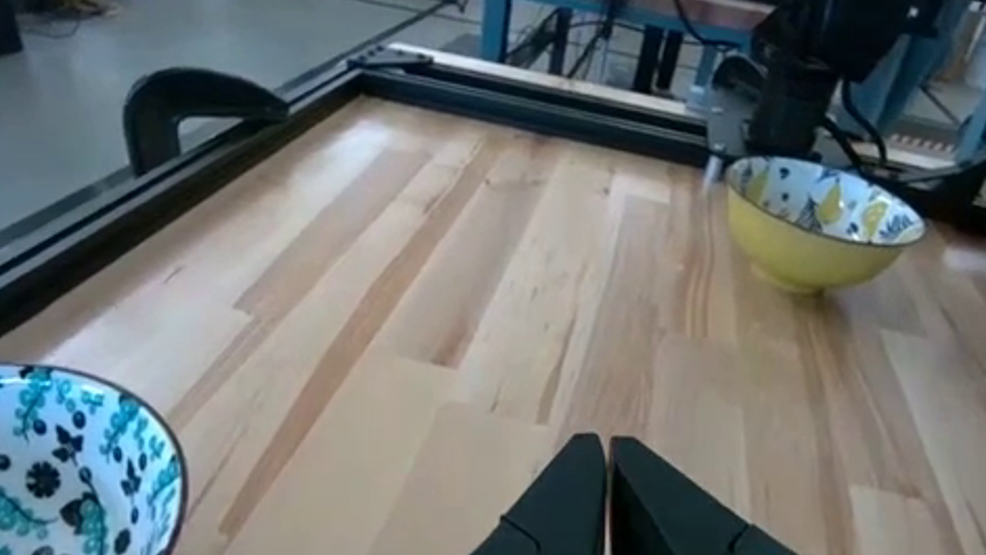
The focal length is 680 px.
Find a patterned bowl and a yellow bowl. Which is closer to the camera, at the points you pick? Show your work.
Patterned bowl: at (32, 461), depth ≈ 19.8 cm
Yellow bowl: at (836, 243), depth ≈ 37.2 cm
Comparison: 19.8 < 37.2
Answer: patterned bowl
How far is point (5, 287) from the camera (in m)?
0.277
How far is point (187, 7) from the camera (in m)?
3.723
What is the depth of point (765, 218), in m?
0.381
